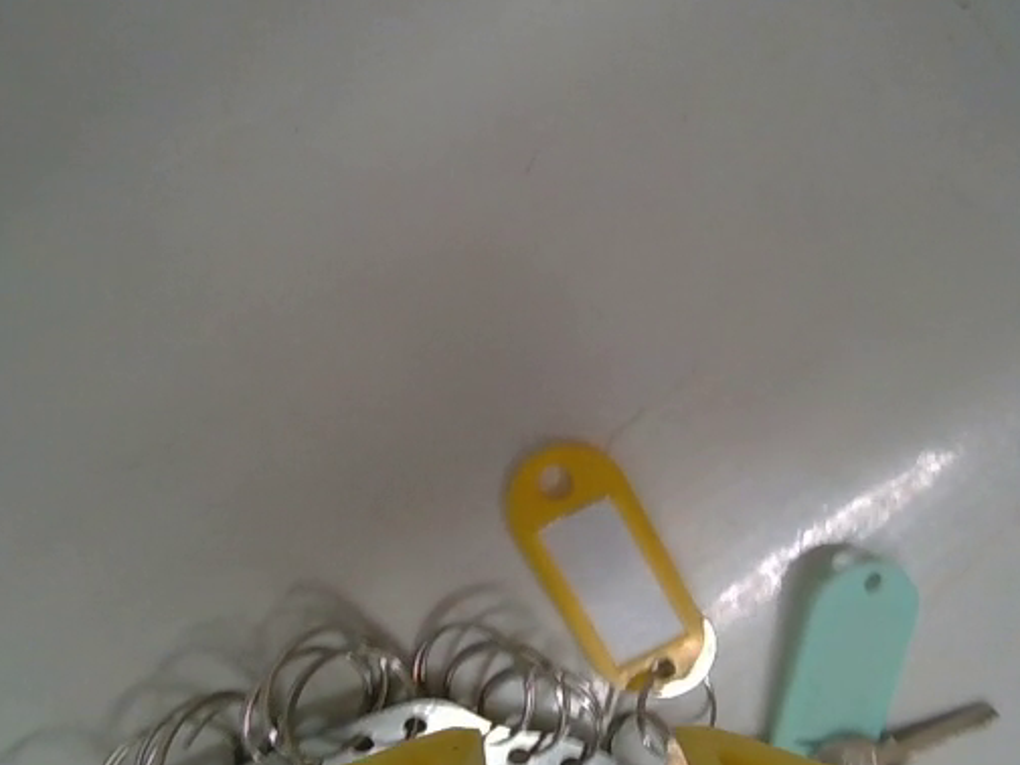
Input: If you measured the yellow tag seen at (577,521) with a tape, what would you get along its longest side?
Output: 5.2 centimeters
